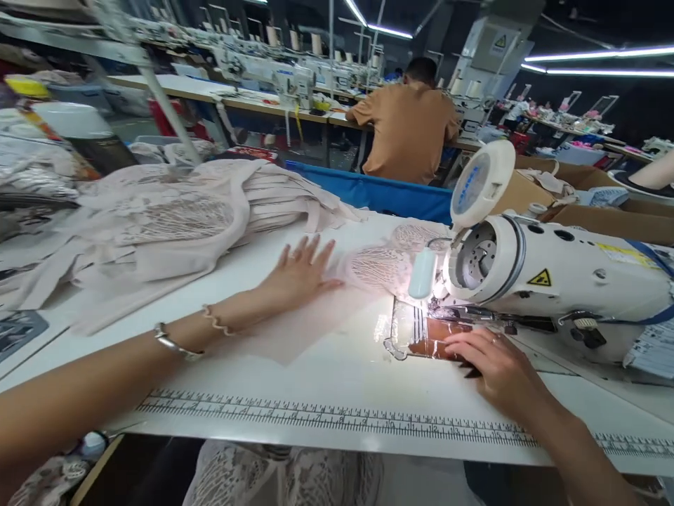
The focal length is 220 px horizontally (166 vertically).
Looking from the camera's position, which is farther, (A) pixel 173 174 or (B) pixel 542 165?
(B) pixel 542 165

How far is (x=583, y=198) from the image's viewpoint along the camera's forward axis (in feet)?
1.799

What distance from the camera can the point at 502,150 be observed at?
0.549 feet

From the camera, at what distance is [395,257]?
1.363ft

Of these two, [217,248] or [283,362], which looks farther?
[217,248]

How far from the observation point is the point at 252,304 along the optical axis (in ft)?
0.928

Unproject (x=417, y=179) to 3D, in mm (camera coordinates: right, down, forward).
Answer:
(445, -541, 1156)

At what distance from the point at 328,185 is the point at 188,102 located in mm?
2001

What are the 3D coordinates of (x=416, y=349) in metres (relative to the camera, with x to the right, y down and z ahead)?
(0.117, 0.189, 0.308)

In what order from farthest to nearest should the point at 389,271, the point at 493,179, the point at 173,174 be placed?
the point at 173,174 > the point at 389,271 > the point at 493,179

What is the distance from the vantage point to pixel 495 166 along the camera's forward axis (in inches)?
6.59

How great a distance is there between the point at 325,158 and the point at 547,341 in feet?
6.870

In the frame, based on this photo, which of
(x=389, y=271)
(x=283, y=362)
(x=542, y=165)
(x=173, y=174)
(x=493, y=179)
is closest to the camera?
(x=493, y=179)

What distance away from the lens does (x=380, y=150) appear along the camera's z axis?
1149 mm

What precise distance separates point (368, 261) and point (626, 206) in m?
0.793

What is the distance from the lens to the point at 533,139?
162.70 inches

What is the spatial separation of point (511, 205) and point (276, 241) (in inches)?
20.34

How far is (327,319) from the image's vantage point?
0.332 metres

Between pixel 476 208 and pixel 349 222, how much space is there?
35.4cm

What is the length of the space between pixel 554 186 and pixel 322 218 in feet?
2.186

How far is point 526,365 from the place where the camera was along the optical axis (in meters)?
0.213

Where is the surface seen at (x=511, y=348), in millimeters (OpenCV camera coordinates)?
(210, 155, 231)
